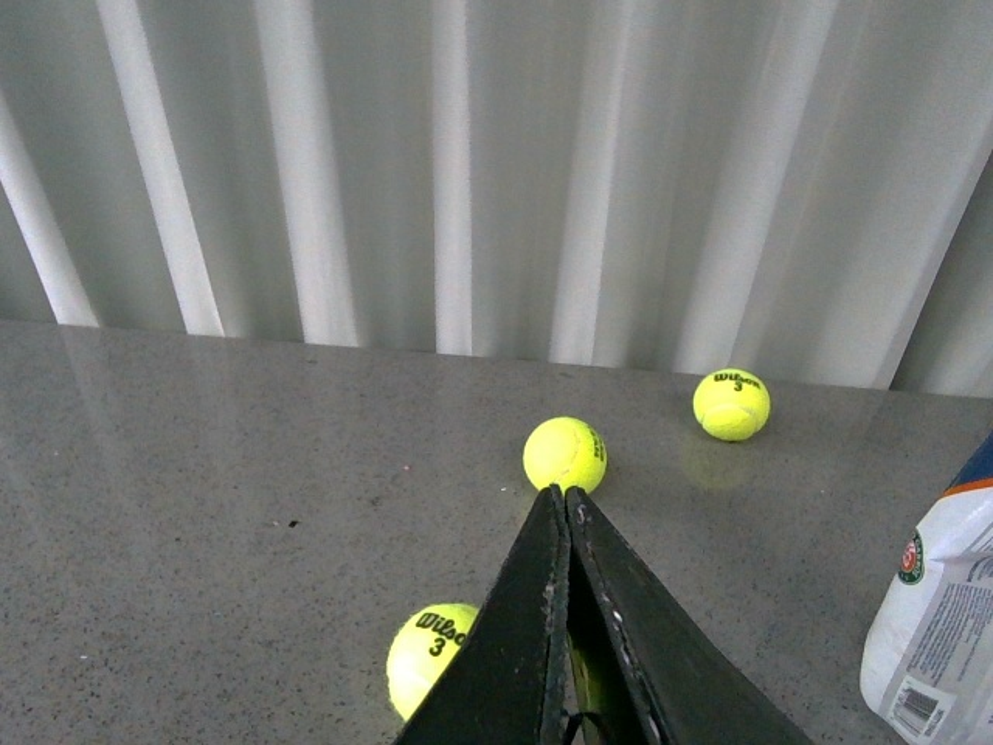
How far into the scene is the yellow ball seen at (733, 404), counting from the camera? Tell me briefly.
Roughly 56.2 centimeters.
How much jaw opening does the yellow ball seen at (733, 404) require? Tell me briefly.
Around 6.7 centimeters across.
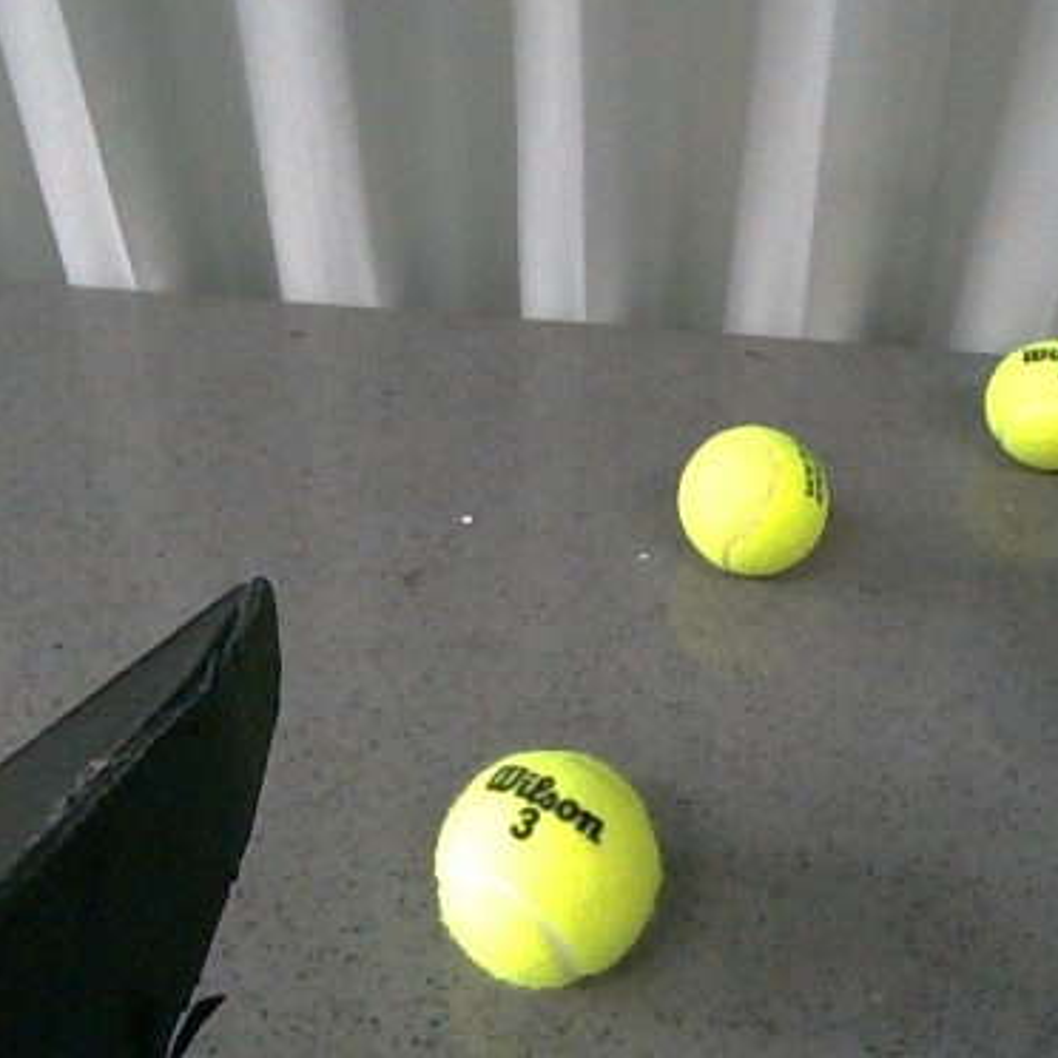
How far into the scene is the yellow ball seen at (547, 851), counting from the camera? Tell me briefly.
Roughly 32.2 centimeters.
